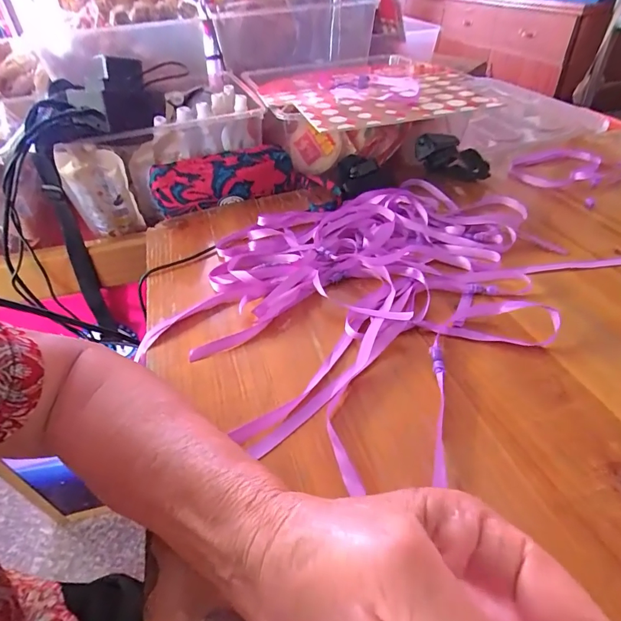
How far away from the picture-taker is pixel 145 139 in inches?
20.38

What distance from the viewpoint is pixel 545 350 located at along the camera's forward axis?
1.010 ft

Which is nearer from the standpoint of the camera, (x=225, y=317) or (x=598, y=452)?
(x=598, y=452)

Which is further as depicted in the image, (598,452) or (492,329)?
(492,329)

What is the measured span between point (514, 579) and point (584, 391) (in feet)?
0.686

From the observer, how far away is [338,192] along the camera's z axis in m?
0.518

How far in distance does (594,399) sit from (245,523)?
0.255m

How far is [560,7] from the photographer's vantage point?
2057 mm

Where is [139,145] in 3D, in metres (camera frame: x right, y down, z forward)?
(-0.221, -0.213, 0.518)

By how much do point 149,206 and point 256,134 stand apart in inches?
7.40

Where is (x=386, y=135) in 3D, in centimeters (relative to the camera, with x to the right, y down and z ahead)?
(10.8, -24.8, 56.9)

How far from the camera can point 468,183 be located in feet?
1.773

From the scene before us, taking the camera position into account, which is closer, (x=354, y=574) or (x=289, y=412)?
(x=354, y=574)

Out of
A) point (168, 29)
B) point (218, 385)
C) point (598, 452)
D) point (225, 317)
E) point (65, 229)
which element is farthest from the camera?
point (168, 29)

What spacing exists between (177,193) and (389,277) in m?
0.288

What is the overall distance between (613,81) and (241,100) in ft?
6.886

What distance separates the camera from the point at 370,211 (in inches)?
17.52

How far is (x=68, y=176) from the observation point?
52.7cm

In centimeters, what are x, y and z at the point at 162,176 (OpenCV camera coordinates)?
(-18.2, -16.5, 49.5)

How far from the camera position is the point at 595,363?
0.987ft

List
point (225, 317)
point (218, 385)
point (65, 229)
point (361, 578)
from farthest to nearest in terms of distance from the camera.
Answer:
1. point (65, 229)
2. point (225, 317)
3. point (218, 385)
4. point (361, 578)

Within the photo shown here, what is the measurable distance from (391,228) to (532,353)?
0.632 feet

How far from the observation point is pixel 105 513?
977 mm
